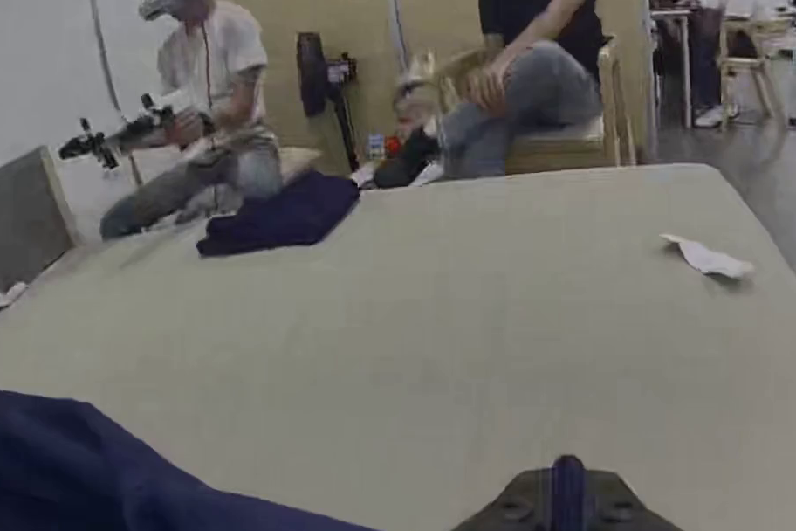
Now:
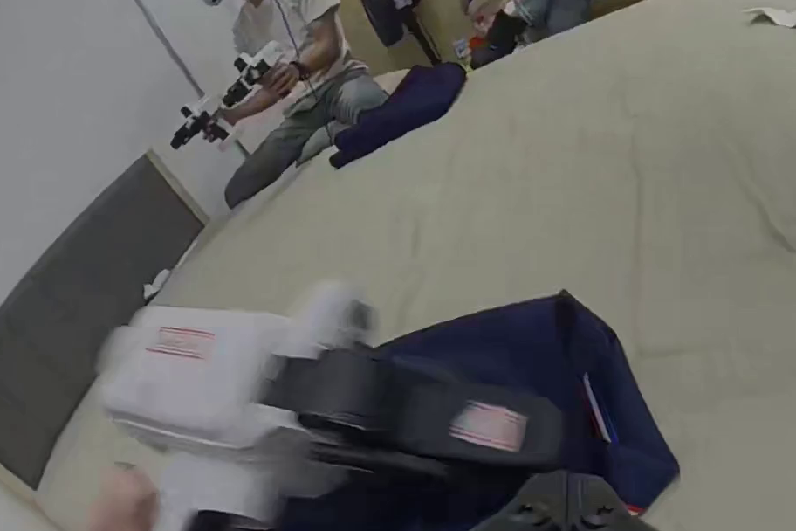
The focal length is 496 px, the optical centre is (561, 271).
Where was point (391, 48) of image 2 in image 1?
[311, 119]
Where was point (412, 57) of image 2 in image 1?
[328, 136]
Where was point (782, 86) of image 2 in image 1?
[668, 369]
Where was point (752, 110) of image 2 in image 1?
[625, 400]
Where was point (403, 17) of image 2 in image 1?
[331, 92]
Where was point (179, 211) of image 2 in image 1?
[52, 222]
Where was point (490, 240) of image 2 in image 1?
[298, 478]
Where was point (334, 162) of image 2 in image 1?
[201, 248]
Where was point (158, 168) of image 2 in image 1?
[46, 168]
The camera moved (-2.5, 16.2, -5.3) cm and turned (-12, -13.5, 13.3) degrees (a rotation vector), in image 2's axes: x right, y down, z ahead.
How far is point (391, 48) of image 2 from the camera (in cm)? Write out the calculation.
Same point in image 1: (311, 119)
Lens distortion: too large to triangulate
Depth ≈ 196.8 cm
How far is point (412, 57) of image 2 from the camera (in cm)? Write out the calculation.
Same point in image 1: (328, 136)
Lens distortion: too large to triangulate
Depth ≈ 200.2 cm
